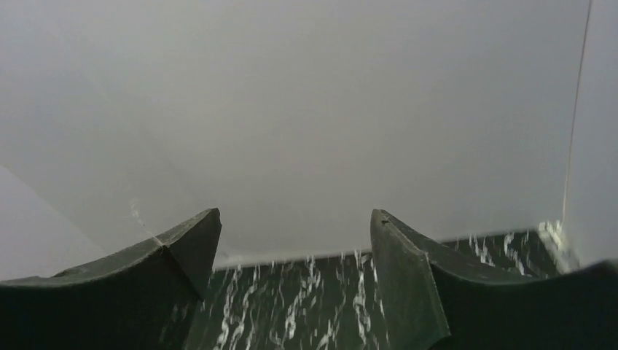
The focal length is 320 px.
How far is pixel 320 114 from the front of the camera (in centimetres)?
58.2

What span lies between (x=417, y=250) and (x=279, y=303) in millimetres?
719

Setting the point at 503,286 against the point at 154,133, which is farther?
the point at 154,133

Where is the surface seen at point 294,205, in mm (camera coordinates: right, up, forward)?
(-34, -63, 738)

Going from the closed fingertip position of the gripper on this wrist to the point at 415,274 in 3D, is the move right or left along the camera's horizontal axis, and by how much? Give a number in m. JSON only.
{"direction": "right", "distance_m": 0.038}

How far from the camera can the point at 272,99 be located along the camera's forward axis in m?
0.58

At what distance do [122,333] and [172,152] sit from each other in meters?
0.68

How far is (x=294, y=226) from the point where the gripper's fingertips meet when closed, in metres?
0.64

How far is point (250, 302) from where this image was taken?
0.78m

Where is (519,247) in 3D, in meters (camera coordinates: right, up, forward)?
(0.430, -0.142, 0.642)

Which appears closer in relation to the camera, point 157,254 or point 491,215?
point 157,254

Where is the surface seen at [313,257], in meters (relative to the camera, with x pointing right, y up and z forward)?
(0.009, -0.204, 0.814)

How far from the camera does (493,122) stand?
546 millimetres

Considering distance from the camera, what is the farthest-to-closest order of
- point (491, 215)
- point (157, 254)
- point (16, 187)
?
point (16, 187) → point (491, 215) → point (157, 254)

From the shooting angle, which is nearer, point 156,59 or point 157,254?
point 157,254

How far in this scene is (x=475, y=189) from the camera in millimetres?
633

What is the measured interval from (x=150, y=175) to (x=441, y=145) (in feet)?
2.12

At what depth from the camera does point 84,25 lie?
53.9cm

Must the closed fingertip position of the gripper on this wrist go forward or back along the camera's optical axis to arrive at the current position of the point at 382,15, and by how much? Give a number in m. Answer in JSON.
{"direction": "forward", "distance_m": 0.317}

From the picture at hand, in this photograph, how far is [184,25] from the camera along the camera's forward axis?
517mm

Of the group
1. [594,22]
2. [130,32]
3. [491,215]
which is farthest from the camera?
[491,215]

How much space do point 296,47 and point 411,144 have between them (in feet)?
0.90

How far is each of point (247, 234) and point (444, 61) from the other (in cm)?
60.4

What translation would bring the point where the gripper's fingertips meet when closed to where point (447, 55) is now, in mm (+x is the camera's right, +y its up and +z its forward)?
(223, 208, 339)

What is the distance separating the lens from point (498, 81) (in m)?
0.50

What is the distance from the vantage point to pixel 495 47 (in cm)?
47.1

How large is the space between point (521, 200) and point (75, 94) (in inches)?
36.45
